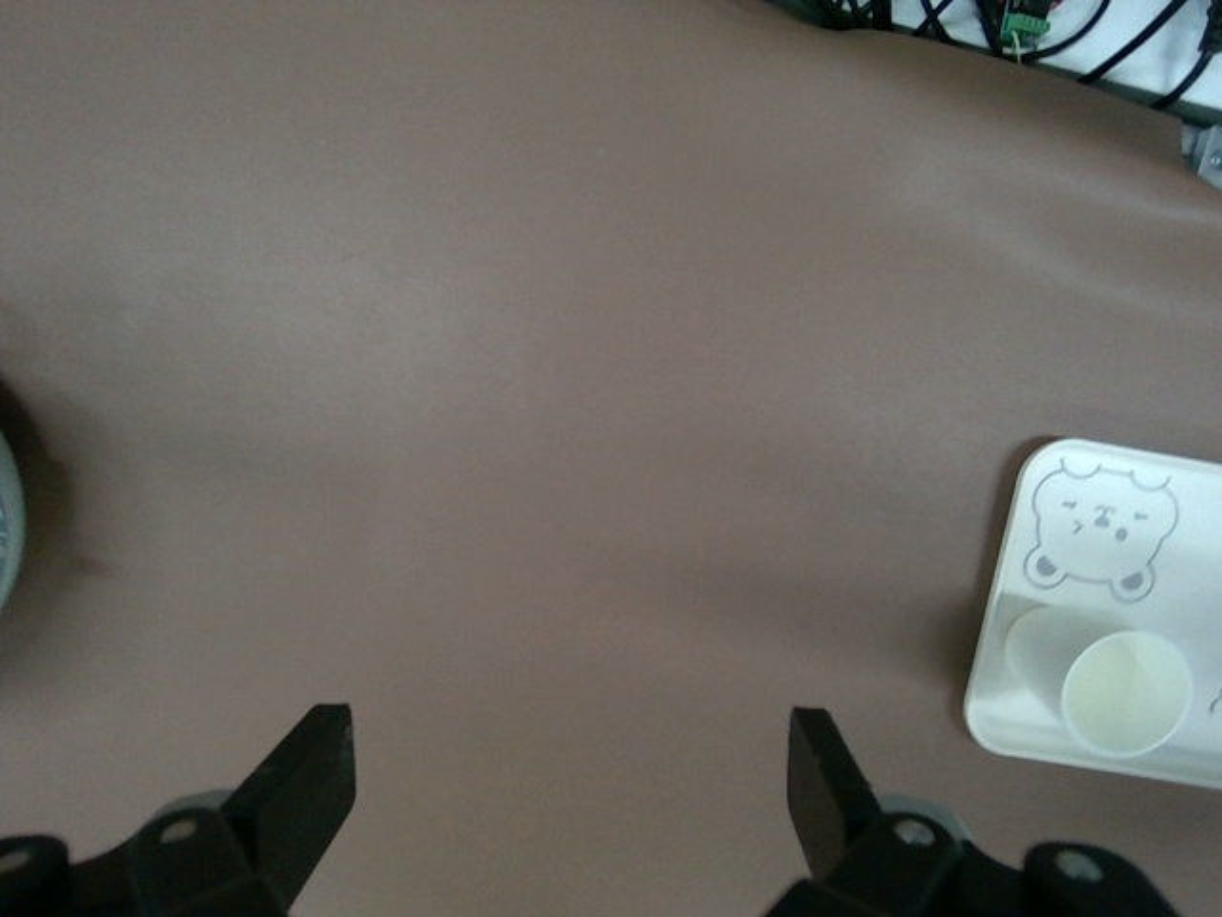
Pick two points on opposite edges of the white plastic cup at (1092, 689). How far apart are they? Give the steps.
Real size ≈ 7.3 cm
Edge pixels: (1077, 740), (1113, 621)
Size in pixels = sqrt((1113 - 1077)^2 + (740 - 621)^2) = 124 px
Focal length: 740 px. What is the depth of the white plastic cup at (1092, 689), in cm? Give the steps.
Distance from the camera = focal length * real size / size in pixels = 740 * 7.3 / 124 = 43.6 cm
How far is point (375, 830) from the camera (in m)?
0.51
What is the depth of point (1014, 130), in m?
0.47
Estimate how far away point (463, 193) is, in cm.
46.9
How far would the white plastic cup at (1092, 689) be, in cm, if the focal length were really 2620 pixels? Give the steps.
Distance from the camera = focal length * real size / size in pixels = 2620 * 7.3 / 124 = 154.2 cm
